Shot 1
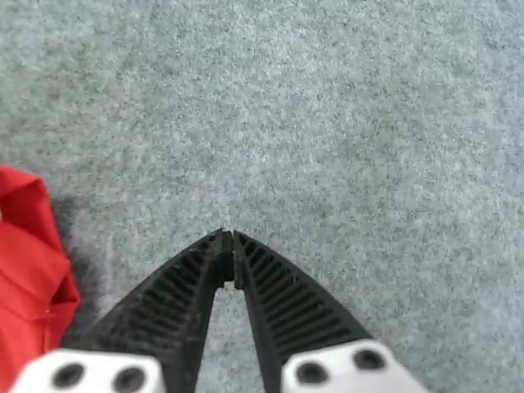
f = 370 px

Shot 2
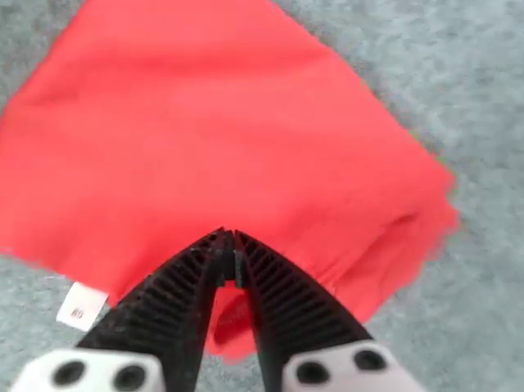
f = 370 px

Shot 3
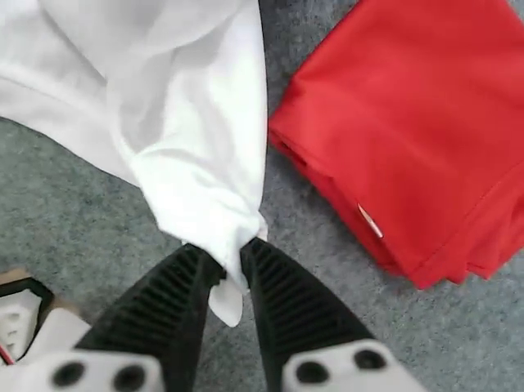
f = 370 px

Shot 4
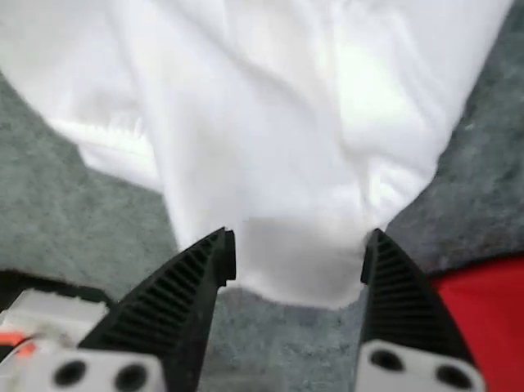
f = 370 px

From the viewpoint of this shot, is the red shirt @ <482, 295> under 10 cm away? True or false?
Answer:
False
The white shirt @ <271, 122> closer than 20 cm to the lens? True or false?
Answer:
True
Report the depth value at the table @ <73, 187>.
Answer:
16.8 cm
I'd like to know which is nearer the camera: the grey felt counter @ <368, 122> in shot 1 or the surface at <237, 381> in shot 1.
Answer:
The surface at <237, 381> in shot 1
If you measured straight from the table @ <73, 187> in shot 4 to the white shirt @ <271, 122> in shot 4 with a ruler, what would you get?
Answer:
9.9 cm
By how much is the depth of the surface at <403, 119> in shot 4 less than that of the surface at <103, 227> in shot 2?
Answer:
6.4 cm
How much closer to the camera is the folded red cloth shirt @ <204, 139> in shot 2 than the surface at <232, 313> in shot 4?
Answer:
3.4 cm
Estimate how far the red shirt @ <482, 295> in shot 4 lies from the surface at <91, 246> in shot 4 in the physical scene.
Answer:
18.0 cm
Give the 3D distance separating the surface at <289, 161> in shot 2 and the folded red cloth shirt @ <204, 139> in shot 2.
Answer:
4.1 cm
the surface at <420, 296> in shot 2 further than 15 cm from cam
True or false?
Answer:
True
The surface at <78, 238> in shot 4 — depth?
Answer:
18.8 cm
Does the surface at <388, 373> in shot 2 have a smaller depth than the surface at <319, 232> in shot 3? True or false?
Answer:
True
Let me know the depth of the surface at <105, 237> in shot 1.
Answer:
15.6 cm
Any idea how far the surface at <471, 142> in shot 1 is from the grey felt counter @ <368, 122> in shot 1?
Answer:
6.0 cm
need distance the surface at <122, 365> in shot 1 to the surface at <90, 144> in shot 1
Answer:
11.3 cm
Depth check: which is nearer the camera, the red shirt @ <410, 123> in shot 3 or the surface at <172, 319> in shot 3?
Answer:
The surface at <172, 319> in shot 3
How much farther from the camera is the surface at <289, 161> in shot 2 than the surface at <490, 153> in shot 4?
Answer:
5.4 cm
